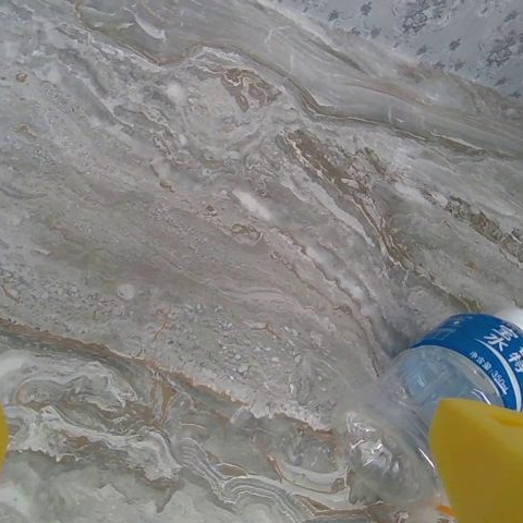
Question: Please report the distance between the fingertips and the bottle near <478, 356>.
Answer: 20.4 centimeters

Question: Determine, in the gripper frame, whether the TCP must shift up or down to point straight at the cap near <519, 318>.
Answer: down

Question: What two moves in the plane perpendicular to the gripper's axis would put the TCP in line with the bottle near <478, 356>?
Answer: right: 14.5 centimeters and down: 7.6 centimeters

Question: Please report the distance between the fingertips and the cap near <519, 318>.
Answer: 27.6 centimeters

